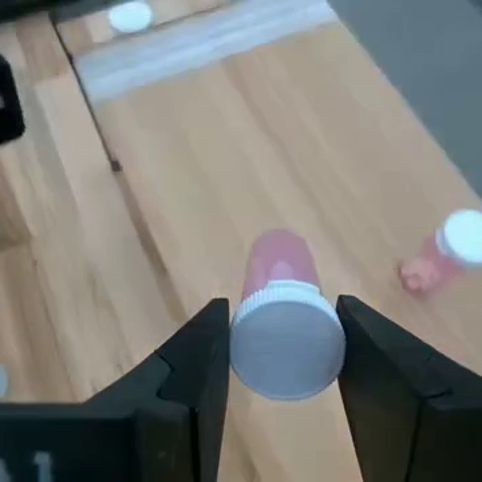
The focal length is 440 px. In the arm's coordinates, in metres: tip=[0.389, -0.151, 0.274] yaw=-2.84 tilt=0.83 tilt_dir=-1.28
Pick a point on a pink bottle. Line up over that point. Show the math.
Pink bottle: pixel (280, 315)
Spot straight below the gripper: (277, 317)
Offset right in the picture ≈ -0.001 m
Offset up in the picture ≈ -0.005 m
Picture right, in the arm's axes = (cos(yaw), sin(yaw)) = (cos(-2.84), sin(-2.84)) = (-0.955, -0.297)
Picture up, in the arm's axes = (-sin(yaw), cos(yaw)) = (0.297, -0.955)
Move = offset right × picture right + offset up × picture up = -0.001 × (-0.955, -0.297) + (-0.005) × (0.297, -0.955) = (-0.001, 0.005) m
New position = tip + move = (0.389, -0.151) + (-0.001, 0.005) = (0.388, -0.146) m
Distance to move = √((-0.001)² + 0.005²) = 0.005 m
Lined up before moving (within 0.02 m)? 0.005 < 0.02, so yes
